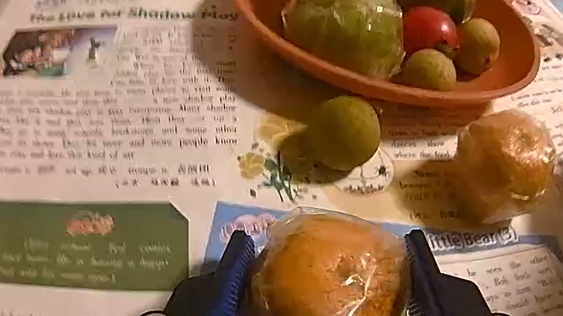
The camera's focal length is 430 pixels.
Can you estimate how wide the small green fruit located at <343, 133> actually is?
A. 2.7 cm B. 1.6 cm C. 4.3 cm D. 7.1 cm
A
What depth would a depth sensor at the camera report for the shallow terracotta-orange oval dish located at <519, 60>?
A. 92.7 cm B. 20.5 cm C. 43.6 cm
B
Find the real distance, not the image one, between the small green fruit located at <343, 133> and the shallow terracotta-orange oval dish located at <519, 60>.
A. 17.0 cm B. 11.6 cm
B
Guess how far the small green fruit located at <343, 133> is from the lens.
A. 9.2 cm B. 14.8 cm
B
